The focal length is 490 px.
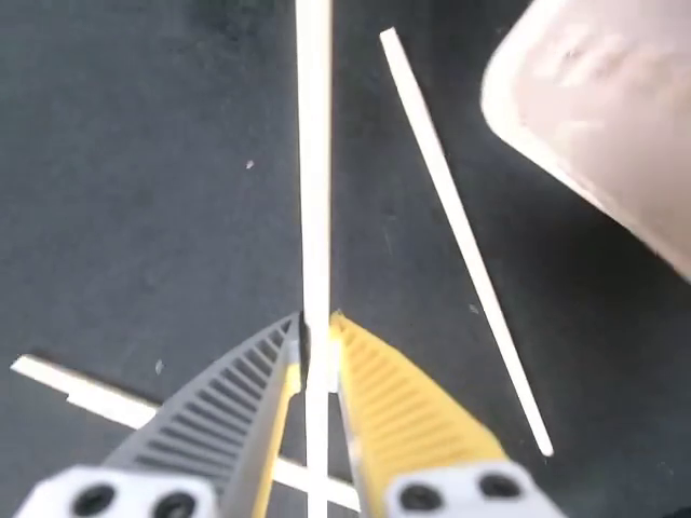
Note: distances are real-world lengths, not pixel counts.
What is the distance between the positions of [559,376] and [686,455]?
0.091 m

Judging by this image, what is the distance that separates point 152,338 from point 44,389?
0.185ft

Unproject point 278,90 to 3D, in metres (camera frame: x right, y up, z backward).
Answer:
(-0.016, 0.048, -0.145)

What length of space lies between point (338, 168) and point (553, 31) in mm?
72

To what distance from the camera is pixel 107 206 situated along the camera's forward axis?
0.164 m

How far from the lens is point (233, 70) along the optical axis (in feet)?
0.466

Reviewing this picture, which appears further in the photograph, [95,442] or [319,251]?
[95,442]

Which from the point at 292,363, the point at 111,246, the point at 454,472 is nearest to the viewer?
the point at 454,472

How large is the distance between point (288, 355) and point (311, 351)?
18mm

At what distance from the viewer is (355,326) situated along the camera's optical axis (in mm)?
130

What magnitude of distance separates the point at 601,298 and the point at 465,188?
7.3 cm

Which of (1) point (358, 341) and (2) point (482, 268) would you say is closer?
(1) point (358, 341)

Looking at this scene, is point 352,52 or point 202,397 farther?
point 352,52

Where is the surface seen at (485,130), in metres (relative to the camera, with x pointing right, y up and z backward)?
(0.047, 0.038, -0.153)

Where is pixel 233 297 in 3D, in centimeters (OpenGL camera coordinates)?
(-3.7, -1.7, -18.3)

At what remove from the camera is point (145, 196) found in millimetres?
162

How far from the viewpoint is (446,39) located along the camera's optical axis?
0.140m

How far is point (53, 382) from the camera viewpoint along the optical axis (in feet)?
0.666

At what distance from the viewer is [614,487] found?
0.792 ft

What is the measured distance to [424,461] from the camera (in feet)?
0.280

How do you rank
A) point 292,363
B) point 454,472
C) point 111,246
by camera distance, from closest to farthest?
point 454,472, point 292,363, point 111,246

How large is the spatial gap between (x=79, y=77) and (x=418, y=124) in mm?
101

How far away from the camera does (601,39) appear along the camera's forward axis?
13.9 cm
